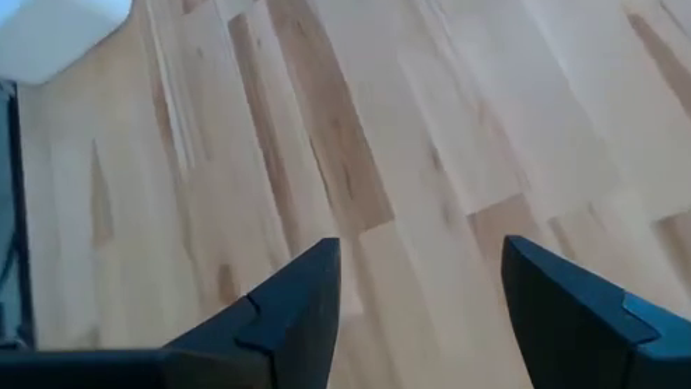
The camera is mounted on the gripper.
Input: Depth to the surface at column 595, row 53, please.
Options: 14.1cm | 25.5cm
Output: 25.5cm
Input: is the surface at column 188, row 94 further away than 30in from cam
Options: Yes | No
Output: No
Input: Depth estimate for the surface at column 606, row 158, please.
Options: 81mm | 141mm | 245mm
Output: 245mm
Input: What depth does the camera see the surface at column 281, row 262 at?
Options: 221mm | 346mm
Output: 346mm
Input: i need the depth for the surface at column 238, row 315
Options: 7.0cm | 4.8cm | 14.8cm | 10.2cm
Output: 7.0cm
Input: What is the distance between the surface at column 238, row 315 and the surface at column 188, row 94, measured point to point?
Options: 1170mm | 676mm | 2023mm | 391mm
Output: 391mm
